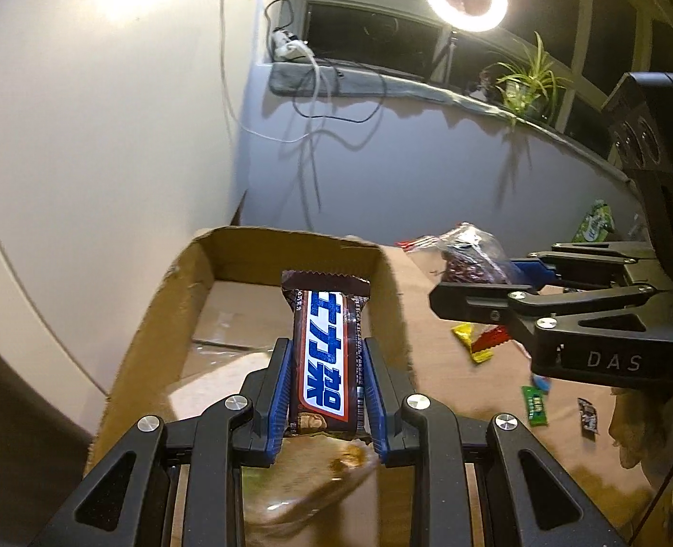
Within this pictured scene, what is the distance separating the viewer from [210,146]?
38.8 cm

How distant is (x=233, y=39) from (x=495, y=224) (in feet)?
2.708

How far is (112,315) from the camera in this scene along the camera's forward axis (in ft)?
0.620

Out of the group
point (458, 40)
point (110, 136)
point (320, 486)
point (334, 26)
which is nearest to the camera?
point (320, 486)

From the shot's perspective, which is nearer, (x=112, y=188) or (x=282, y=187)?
(x=112, y=188)

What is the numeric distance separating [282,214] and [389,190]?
0.286 m

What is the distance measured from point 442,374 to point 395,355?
75 millimetres

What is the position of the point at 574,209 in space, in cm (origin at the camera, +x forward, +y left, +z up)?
(75.5, -82.6, 21.8)

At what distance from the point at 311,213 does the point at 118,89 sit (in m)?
0.628

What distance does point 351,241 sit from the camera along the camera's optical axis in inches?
9.94

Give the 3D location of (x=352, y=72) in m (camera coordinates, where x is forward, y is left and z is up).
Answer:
(0.527, -0.038, 0.430)

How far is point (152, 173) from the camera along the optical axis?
0.235 metres

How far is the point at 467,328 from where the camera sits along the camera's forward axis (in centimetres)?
27.4

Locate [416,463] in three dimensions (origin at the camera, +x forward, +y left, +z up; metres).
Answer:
(0.064, -0.021, -0.050)

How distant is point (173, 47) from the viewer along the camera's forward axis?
197mm

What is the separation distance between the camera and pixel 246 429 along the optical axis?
70 mm

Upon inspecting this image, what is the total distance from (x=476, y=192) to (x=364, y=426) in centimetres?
78.7

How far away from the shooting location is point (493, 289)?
11.9 centimetres

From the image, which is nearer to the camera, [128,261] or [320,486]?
[320,486]

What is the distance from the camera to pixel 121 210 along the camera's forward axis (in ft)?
0.632

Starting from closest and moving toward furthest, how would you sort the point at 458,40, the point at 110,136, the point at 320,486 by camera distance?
the point at 320,486 → the point at 110,136 → the point at 458,40

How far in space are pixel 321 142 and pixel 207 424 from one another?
670 millimetres

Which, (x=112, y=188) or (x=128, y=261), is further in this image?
(x=128, y=261)
